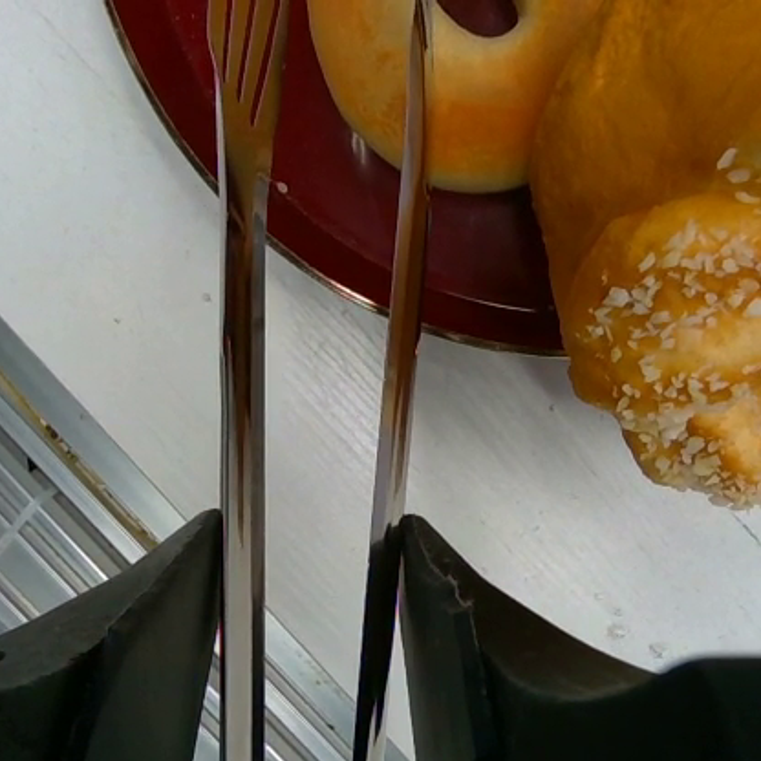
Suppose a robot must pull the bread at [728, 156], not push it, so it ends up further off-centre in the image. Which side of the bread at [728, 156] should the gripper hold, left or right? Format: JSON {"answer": "right"}
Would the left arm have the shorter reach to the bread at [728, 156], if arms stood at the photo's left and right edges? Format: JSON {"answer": "no"}
